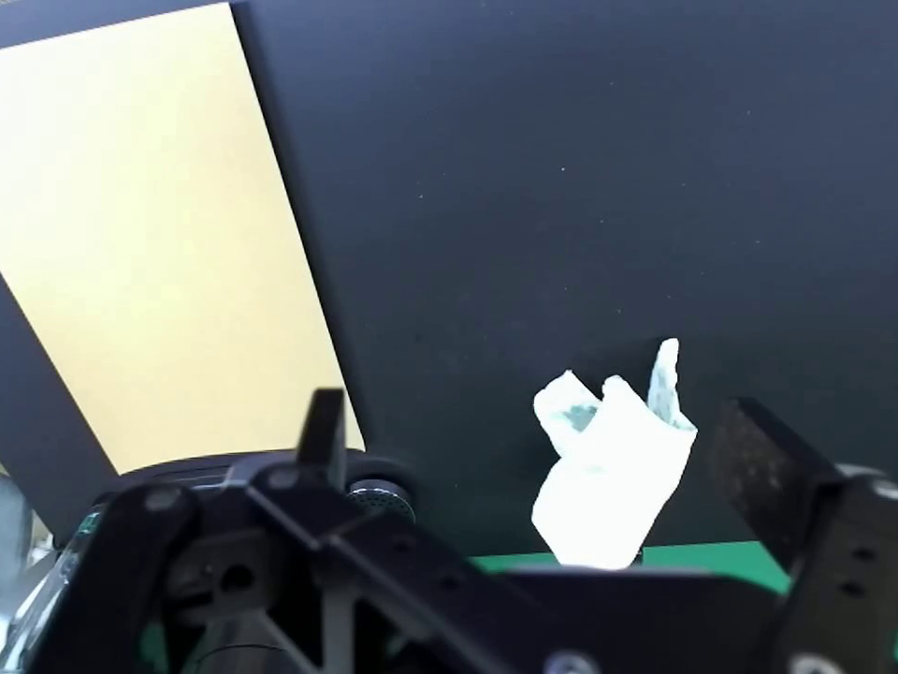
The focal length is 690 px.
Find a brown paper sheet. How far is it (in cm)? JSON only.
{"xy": [128, 242], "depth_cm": 63.9}
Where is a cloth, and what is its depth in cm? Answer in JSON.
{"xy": [612, 482], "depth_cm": 56.3}
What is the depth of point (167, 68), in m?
0.544
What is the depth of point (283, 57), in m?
0.534
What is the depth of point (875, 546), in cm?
9.4
